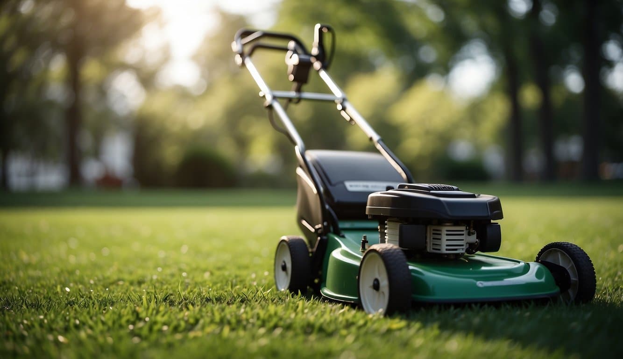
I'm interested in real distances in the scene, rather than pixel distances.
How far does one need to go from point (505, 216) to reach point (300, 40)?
6033 millimetres

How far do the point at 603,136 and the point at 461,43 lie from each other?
704 inches

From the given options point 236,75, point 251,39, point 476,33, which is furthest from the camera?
point 236,75

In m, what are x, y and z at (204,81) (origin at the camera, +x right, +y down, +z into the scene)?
(-9.09, -8.34, 48.31)

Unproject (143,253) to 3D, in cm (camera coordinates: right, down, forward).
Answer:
(-183, 80, 621)

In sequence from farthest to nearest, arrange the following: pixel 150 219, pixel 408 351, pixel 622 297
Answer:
1. pixel 150 219
2. pixel 622 297
3. pixel 408 351

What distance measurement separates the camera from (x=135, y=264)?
5430mm

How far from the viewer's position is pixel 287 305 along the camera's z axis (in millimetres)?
3227

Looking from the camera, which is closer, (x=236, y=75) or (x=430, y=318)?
(x=430, y=318)

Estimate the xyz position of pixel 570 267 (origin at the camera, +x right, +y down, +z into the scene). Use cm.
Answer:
(148, 50, 325)

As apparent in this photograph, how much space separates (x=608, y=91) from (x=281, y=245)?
3607cm

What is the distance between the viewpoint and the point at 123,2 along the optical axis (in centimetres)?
2161

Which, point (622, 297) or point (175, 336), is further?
point (622, 297)

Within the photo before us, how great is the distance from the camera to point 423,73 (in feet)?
133

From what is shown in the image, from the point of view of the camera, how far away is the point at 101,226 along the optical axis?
9180 millimetres

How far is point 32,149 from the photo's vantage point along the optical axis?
120ft

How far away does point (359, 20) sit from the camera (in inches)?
899

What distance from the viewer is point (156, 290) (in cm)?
393

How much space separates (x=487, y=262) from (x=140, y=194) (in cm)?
1807

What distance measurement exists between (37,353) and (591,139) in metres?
21.5

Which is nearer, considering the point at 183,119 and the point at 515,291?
the point at 515,291

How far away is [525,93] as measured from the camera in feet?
110

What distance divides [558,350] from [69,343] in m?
2.07
